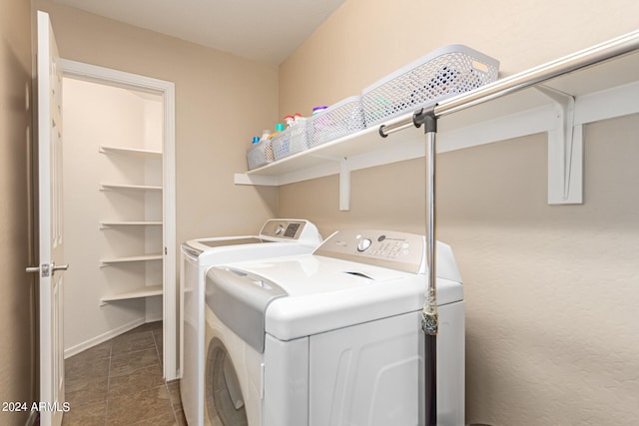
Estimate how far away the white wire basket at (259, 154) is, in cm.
218.0
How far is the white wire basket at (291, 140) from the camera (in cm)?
174.8
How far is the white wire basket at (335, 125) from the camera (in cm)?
137.3
